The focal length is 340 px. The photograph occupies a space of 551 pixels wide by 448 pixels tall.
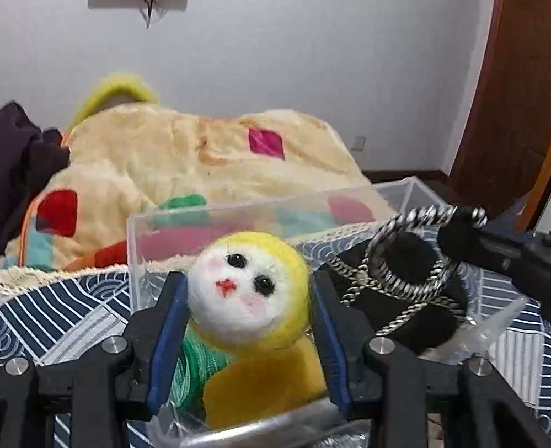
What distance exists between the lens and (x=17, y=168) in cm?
45.8

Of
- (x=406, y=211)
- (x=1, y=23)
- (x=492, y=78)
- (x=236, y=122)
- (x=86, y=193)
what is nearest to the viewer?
(x=406, y=211)

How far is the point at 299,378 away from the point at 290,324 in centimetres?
5.3

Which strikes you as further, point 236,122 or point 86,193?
point 236,122

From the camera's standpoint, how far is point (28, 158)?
488 millimetres

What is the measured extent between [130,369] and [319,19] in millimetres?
1677

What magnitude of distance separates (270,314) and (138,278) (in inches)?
4.06

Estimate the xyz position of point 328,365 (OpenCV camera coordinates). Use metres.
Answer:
(0.015, 0.039, 0.087)

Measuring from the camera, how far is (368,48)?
1.571m

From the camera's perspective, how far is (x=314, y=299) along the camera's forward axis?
11.1 centimetres

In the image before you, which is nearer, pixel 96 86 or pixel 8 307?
pixel 8 307

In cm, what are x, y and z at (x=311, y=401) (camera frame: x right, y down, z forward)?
(1.8, 8.2, 14.0)

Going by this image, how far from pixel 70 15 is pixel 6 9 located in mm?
311

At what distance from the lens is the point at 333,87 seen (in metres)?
1.639

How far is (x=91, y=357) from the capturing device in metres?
0.071

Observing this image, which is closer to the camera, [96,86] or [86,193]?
[86,193]

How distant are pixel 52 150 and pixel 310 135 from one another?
23.46 inches

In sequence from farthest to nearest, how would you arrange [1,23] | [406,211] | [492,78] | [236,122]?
[492,78], [1,23], [236,122], [406,211]

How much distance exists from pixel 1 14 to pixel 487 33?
2751 mm

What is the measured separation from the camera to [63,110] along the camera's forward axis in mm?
1210

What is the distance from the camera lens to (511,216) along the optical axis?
59.28 inches

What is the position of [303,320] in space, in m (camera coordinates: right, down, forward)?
(0.010, 0.035, 0.118)

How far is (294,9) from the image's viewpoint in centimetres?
132.6
